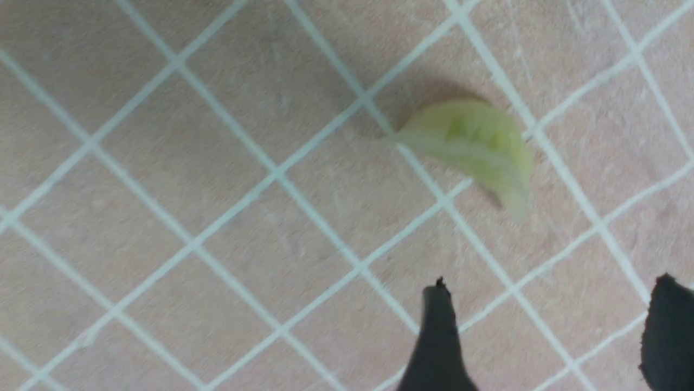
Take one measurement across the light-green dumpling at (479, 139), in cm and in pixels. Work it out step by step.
Physical span ~ 2.5 cm
Edge pixels: (459, 171), (499, 109)
Apparent span = sqrt((499 - 459)**2 + (171 - 109)**2) = 74 px
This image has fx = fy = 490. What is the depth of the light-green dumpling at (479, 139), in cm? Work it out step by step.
Depth = focal length * physical span / apparent span = 490 * 2.5 / 74 = 16.6 cm
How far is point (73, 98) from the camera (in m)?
0.165
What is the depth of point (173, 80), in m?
0.166
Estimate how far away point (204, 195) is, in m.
0.178
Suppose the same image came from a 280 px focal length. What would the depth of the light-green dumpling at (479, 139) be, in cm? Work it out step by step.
Depth = focal length * physical span / apparent span = 280 * 2.5 / 74 = 9.5 cm
